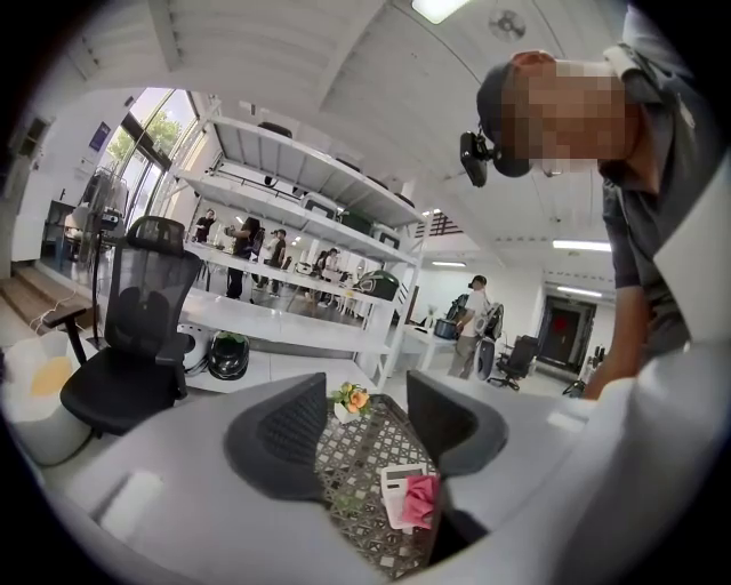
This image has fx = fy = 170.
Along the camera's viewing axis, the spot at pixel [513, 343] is 10.9 feet out.
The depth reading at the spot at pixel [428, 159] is 6.0 feet.
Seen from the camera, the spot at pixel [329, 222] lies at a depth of 3.5 feet.
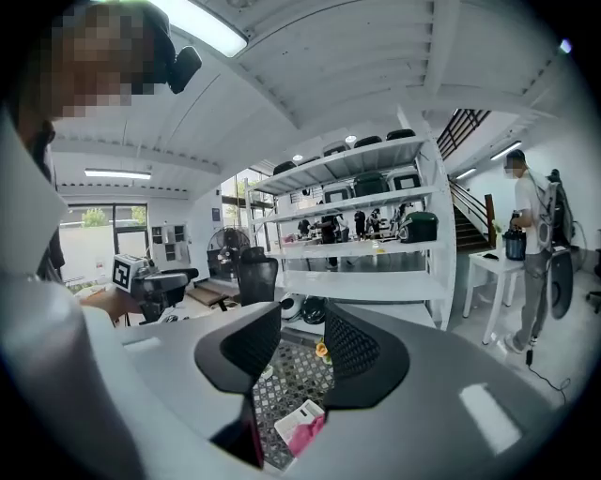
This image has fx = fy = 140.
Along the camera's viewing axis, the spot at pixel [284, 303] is 5.6 feet out.
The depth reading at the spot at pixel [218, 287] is 10.2 feet.
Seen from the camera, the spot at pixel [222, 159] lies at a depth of 8.1 feet.
